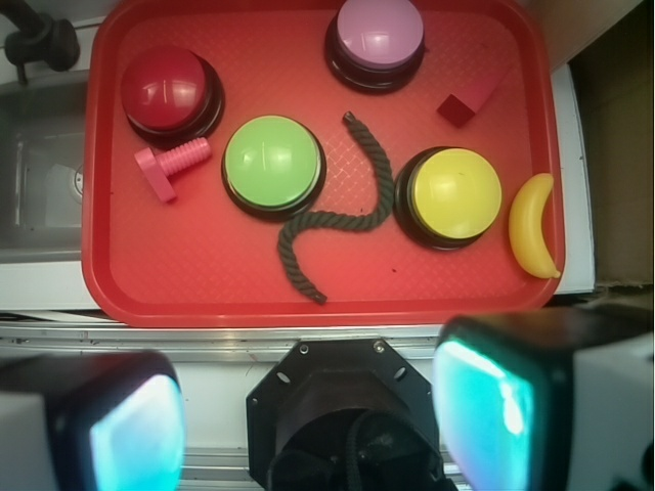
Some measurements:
What's the 3D distance the spot at pixel [76, 317] to the spot at pixel [397, 100]? Tell me briefly.
Answer:
Roughly 343 millimetres.
What's the depth to the spot at pixel [460, 226]? Tell me briefly.
Answer:
The depth is 259 millimetres.
Give me the depth of the spot at pixel [262, 239]. Tell me briefly.
Answer:
289 millimetres.
Check: the spot at pixel [397, 100] nearer than 700 millimetres to camera?
Answer:
Yes.
What is the direct line distance between the spot at pixel [460, 226] and the spot at pixel [238, 147]? Tell me briefly.
Answer:
Roughly 182 millimetres.
